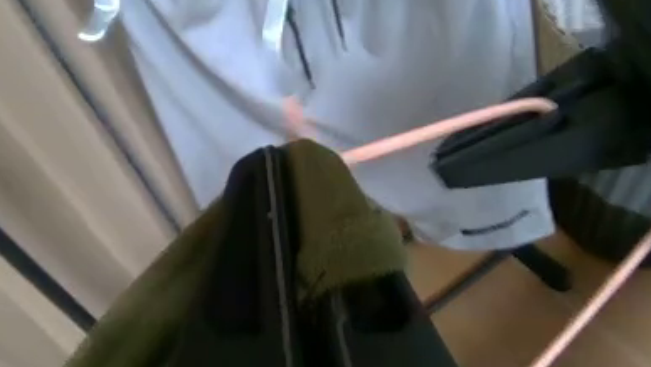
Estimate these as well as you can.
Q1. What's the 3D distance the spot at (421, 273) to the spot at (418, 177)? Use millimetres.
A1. about 490 millimetres

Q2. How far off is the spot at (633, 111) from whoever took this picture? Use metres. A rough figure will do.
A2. about 0.23 metres

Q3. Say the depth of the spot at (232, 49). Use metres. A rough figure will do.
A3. about 0.68 metres

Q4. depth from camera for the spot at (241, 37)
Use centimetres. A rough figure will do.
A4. about 67 centimetres

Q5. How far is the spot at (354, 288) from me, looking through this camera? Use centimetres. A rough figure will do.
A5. about 9 centimetres

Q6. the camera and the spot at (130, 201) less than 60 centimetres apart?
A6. no

